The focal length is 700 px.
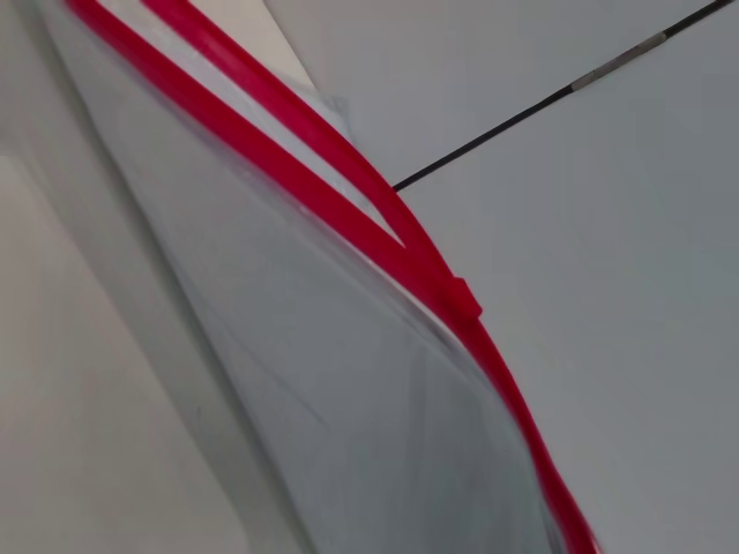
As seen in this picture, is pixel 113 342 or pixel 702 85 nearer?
pixel 113 342

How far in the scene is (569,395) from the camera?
41.6 centimetres

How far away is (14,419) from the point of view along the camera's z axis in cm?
19.2

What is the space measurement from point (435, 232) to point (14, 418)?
0.259 meters

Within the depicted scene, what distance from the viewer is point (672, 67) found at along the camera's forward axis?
317 mm

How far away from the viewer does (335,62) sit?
387 mm

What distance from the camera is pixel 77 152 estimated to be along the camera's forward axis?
0.794 feet

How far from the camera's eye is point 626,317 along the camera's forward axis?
37.9 centimetres

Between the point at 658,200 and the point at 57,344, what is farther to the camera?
the point at 658,200

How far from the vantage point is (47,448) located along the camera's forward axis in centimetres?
19.5

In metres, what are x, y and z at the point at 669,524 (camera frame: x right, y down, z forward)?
(0.174, 0.147, 0.422)

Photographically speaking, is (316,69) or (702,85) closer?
(702,85)

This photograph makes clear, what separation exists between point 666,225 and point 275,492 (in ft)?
0.748

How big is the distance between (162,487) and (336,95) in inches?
9.75

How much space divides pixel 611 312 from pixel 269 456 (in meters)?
0.212

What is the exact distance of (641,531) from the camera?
17.06 inches

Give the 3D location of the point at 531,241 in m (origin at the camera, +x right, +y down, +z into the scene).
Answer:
(0.084, -0.020, 0.382)

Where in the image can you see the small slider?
(461, 298)
